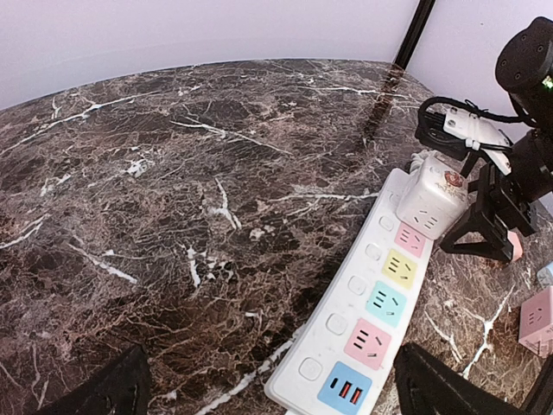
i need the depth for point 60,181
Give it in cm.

28.5 cm, roughly.

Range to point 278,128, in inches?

Depth: 16.0 in.

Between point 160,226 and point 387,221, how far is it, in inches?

The distance is about 9.0 in.

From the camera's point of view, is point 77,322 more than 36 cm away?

no

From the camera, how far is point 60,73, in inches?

Approximately 15.5 in.

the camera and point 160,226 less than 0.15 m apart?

no

